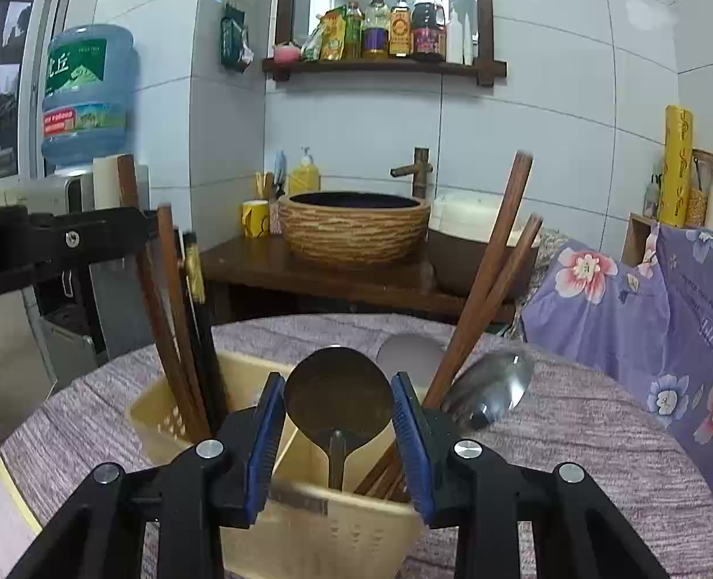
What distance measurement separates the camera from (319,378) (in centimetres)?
11.7

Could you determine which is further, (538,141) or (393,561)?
(538,141)

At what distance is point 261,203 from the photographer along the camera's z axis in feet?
3.46

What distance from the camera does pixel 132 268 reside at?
2.742 feet

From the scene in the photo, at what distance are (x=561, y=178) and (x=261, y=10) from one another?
1135 mm

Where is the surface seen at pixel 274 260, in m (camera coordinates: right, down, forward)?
(-0.201, -0.072, 0.857)

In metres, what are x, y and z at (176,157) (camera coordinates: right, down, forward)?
(-0.464, -0.347, 0.796)

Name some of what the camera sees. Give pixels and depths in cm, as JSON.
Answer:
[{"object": "caddy", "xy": [314, 544], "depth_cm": 13.0}, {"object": "spoon bowl", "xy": [337, 396], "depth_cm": 11.6}]

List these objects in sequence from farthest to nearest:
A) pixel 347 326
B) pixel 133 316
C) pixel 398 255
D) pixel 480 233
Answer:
pixel 133 316
pixel 398 255
pixel 480 233
pixel 347 326

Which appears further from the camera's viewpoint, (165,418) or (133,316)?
(133,316)

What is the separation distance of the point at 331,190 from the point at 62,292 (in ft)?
2.78

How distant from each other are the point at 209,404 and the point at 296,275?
592mm

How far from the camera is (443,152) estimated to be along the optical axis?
3.357 feet

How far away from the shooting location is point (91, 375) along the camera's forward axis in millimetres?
361

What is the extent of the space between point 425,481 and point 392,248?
2.385ft

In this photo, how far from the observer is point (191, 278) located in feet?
0.59

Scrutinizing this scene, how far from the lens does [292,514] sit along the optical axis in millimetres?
121

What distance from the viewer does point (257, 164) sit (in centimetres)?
112.5
